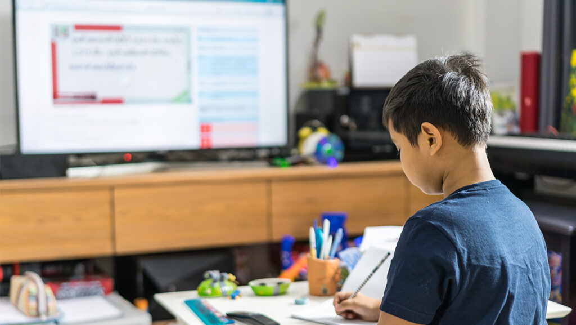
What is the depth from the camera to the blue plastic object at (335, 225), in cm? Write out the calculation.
Edges: (340, 211), (340, 249)
Actual size across the view ≈ 11.7 cm
Apparent size = 249 - 211 = 38 px
Focal length ≈ 1330 px
Distance = focal length · actual size / apparent size = 1330 · 11.7 / 38 = 409.5 cm
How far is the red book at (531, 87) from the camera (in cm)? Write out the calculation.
Edges: (531, 51), (528, 134)
Actual size across the view ≈ 28.3 cm
Apparent size = √((531 - 528)² + (134 - 51)²) = 83 px
Distance = focal length · actual size / apparent size = 1330 · 28.3 / 83 = 453.5 cm
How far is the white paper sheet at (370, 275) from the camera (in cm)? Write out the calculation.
Edges: (374, 246), (363, 294)
Actual size across the view ≈ 12.3 cm
Apparent size = √((374 - 363)² + (294 - 246)²) = 49 px
Distance = focal length · actual size / apparent size = 1330 · 12.3 / 49 = 333.9 cm
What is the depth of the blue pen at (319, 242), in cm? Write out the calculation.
Edges: (319, 227), (319, 257)
Actual size across the view ≈ 7.9 cm
Apparent size = 257 - 227 = 30 px
Distance = focal length · actual size / apparent size = 1330 · 7.9 / 30 = 350.2 cm
